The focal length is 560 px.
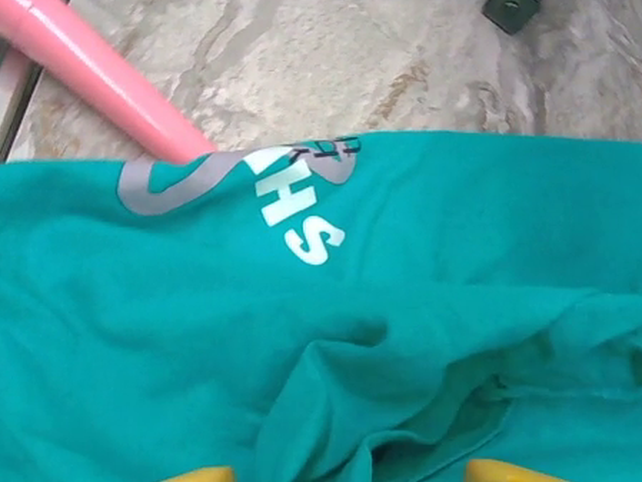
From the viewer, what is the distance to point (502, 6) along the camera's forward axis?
1.473 ft

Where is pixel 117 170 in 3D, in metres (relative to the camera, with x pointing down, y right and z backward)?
(-0.030, -0.087, -0.245)

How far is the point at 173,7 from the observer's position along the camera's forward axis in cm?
33.2

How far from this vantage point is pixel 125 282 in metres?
0.247

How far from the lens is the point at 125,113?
271 mm

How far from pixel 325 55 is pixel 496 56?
0.527 ft

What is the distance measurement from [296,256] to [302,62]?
136 millimetres

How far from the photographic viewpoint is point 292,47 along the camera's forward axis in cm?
35.8

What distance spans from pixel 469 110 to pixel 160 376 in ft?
0.941

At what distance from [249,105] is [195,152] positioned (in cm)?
6.4

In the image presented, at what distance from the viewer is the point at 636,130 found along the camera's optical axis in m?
0.491

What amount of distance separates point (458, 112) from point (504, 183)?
61 millimetres

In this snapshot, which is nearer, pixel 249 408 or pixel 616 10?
pixel 249 408

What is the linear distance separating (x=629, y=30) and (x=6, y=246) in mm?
590

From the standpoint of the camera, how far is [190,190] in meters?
0.260

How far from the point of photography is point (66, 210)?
9.63 inches

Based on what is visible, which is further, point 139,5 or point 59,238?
point 139,5

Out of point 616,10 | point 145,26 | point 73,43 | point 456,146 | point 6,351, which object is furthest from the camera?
point 616,10

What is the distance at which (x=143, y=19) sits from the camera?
0.320 metres

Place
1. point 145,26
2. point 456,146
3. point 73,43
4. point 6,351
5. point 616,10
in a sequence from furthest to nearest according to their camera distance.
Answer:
point 616,10 → point 456,146 → point 145,26 → point 73,43 → point 6,351

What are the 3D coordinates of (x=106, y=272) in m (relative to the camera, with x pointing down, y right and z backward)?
(0.014, -0.093, -0.246)

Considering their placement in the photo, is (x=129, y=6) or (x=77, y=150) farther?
(x=129, y=6)

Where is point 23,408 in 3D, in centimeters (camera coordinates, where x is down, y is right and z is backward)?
(6.4, -11.3, -21.1)
